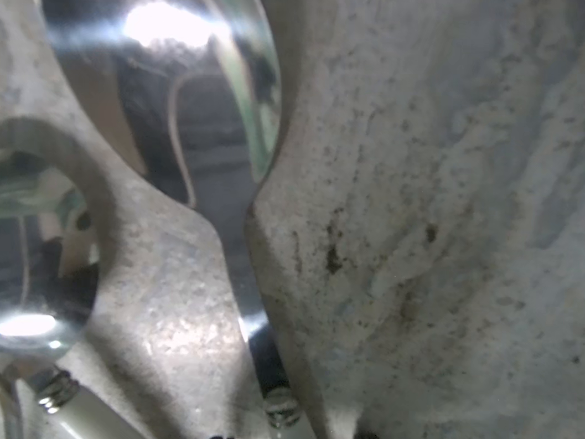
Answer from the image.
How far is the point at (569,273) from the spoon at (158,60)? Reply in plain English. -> Best guess: 8.5 cm.
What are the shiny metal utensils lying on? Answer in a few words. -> A mottled stone-like surface.
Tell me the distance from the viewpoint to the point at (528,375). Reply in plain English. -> It's 8.0 cm away.
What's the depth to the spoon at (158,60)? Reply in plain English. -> Roughly 6.6 cm from the viewpoint.
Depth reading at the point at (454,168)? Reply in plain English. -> Estimated at 7.0 cm.
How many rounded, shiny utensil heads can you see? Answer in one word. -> Two
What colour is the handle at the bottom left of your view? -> The handle is white.
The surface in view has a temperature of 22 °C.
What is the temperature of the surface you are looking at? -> The surface is at 22 °C.
